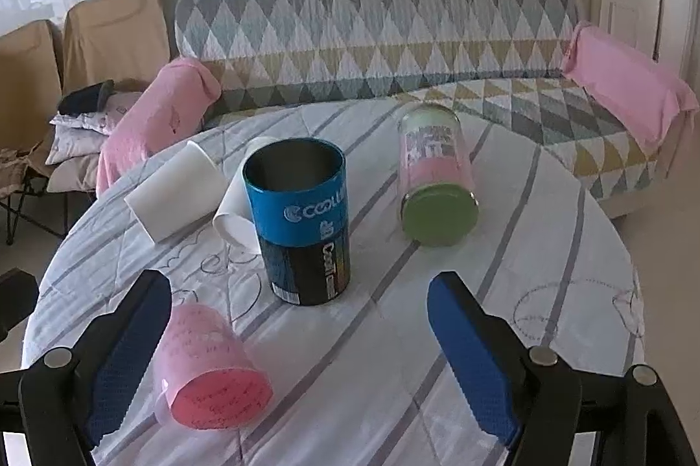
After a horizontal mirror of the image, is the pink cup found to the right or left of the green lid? Right
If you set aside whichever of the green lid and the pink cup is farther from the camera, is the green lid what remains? No
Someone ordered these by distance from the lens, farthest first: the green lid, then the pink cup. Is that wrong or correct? Correct
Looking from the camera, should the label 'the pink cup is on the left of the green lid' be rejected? No
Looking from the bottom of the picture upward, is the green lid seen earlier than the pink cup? No
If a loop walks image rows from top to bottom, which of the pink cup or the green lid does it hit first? The green lid
